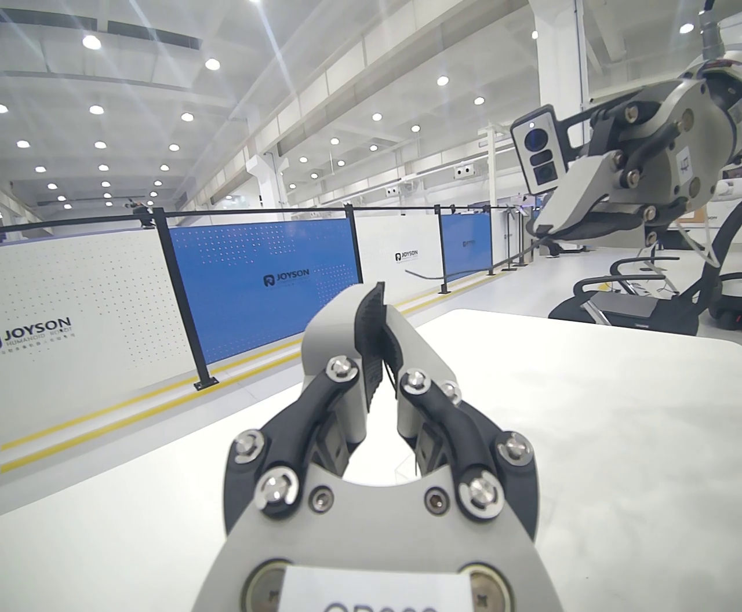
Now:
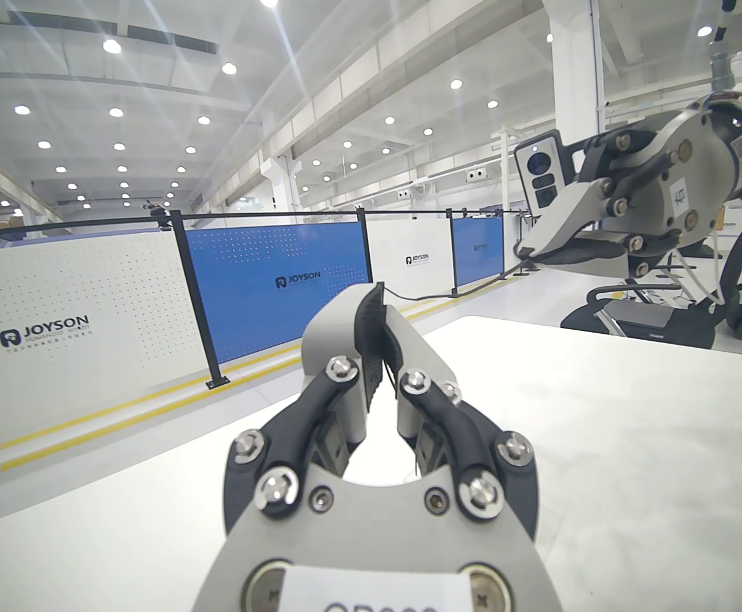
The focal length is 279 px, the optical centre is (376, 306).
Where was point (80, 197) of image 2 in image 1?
[60, 197]
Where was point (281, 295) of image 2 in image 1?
[269, 293]
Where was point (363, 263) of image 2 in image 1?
[352, 260]
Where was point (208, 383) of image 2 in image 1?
[197, 385]
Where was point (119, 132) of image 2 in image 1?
[100, 130]
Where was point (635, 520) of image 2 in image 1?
[630, 500]
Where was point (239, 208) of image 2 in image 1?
[224, 206]
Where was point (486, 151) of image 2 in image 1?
[473, 148]
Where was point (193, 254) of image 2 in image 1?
[177, 252]
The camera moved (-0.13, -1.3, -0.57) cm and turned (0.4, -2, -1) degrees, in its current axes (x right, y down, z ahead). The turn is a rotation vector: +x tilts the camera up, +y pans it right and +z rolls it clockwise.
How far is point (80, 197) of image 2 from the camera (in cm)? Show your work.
Match in image 1: (60, 197)
Lens distortion: too large to triangulate
Depth ≈ 563.2 cm
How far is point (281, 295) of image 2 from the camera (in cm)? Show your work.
Match in image 1: (269, 293)
Lens distortion: small
Corrected for the turn = (269, 293) rotated by (-0.4, 2, 1) degrees = (280, 293)
Disparity in y = 293 - 295 = -2 px, too small to triangulate
Depth ≈ 226.0 cm
